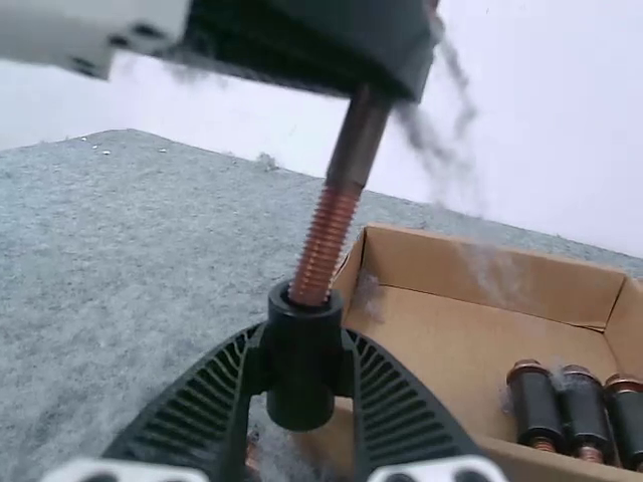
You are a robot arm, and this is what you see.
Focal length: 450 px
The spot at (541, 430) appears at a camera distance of 18 cm.
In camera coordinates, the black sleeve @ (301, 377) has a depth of 11 cm.
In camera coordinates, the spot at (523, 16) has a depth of 36 cm.
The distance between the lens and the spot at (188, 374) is 9 cm.
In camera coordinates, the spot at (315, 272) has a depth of 10 cm.
